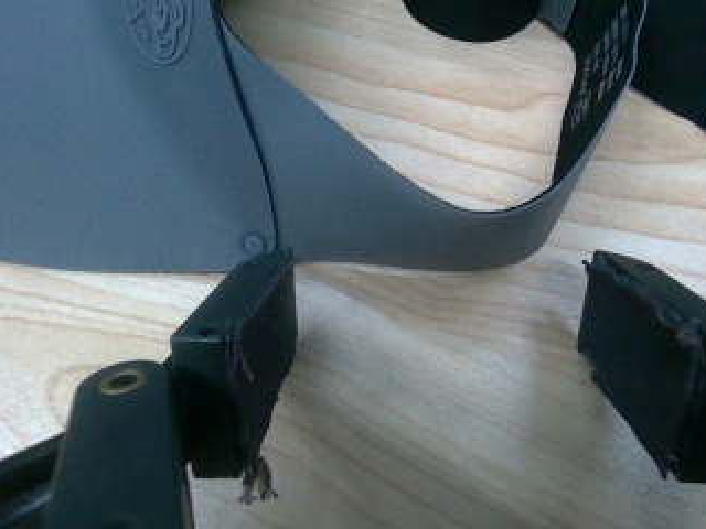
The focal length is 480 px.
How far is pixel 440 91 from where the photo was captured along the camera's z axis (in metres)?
0.145

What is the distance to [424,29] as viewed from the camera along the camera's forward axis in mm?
160

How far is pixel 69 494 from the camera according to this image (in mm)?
48

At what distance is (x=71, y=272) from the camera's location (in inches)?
4.84

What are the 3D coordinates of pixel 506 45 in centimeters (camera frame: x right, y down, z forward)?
(5.1, -7.2, 15.3)

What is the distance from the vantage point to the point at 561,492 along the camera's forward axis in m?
0.090

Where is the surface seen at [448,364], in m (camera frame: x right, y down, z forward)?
(0.021, 0.022, 0.104)

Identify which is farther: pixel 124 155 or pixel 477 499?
pixel 124 155

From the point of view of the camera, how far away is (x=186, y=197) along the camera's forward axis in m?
0.112

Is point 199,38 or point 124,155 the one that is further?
point 124,155

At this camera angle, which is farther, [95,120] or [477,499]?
[95,120]

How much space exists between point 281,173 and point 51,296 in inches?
2.58

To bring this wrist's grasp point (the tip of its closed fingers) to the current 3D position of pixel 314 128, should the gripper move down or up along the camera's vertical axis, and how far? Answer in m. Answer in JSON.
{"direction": "up", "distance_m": 0.033}

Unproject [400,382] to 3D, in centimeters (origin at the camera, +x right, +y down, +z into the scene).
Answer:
(1.1, 2.6, 10.3)

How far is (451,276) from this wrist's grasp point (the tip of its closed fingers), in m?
0.008

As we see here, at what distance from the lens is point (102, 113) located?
0.113 meters

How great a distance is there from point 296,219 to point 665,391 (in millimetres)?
77

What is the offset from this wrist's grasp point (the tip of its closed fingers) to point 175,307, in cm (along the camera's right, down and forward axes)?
(-5.9, 0.4, 0.5)

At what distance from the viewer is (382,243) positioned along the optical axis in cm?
10.6

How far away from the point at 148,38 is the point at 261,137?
31mm

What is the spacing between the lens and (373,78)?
0.490 ft

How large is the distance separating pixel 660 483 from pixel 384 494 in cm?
5.4

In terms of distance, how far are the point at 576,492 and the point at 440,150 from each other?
0.090m

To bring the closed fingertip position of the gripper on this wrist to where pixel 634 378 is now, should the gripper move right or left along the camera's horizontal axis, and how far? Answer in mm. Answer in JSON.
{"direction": "right", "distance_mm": 27}

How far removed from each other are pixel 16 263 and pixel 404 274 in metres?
0.095
